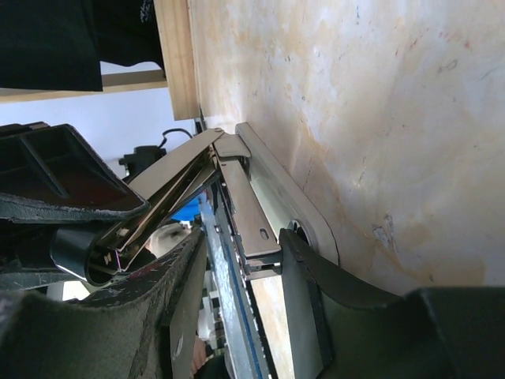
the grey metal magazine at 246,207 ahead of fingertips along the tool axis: 0.5in
